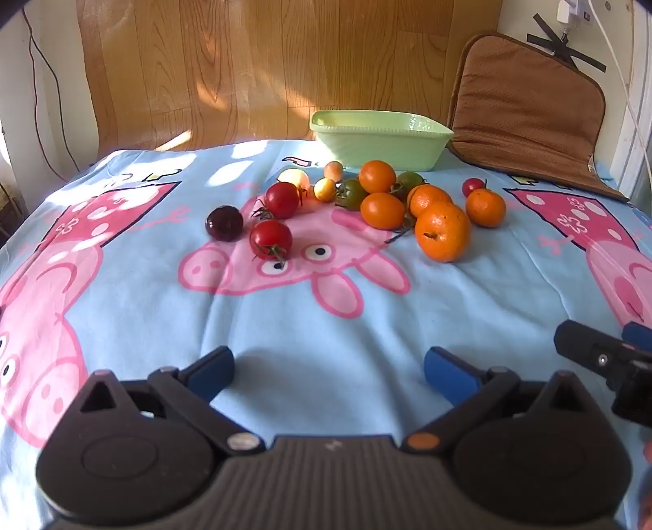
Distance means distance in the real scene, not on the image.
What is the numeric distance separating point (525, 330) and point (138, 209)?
372mm

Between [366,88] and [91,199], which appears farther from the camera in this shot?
[366,88]

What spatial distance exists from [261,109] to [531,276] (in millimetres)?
481

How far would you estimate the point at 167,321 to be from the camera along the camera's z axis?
16.8 cm

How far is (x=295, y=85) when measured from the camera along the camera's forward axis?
0.431m

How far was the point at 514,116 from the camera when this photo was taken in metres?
0.428

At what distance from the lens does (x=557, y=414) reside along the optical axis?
0.182 ft

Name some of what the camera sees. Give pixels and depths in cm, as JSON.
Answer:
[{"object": "brown cushion", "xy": [529, 110], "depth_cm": 41.2}, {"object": "dark plum-coloured tomato", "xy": [224, 223], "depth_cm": 22.0}, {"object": "pale green bowl", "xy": [407, 149], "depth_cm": 31.8}]

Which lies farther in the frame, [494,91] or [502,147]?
[502,147]

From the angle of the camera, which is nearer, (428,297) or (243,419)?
(243,419)

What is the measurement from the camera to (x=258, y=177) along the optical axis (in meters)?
0.321

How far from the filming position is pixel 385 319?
170 mm

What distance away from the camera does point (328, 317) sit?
0.172 m

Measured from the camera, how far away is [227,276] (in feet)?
0.652

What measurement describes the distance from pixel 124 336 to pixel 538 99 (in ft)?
2.213

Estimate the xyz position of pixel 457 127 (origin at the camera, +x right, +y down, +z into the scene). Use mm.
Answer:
(220, -271, 459)

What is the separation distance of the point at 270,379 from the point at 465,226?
0.153m

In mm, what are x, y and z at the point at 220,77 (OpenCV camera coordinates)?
(-194, -349, 411)
